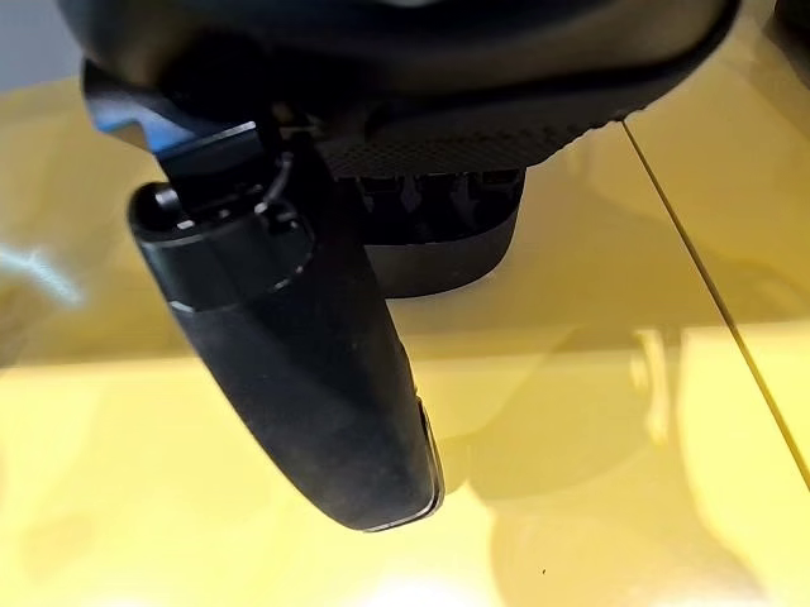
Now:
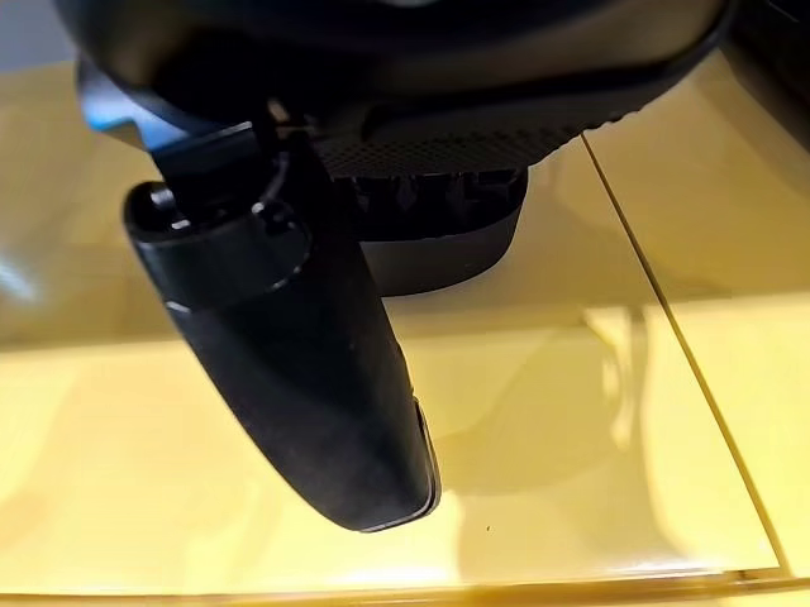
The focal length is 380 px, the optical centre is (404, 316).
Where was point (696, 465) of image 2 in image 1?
[773, 508]
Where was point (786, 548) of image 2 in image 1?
out of view
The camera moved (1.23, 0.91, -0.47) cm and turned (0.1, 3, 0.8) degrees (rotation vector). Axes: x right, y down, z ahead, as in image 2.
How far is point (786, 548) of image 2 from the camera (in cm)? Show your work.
Same point in image 1: out of view, so can't triangulate
Depth ≈ 11.9 cm
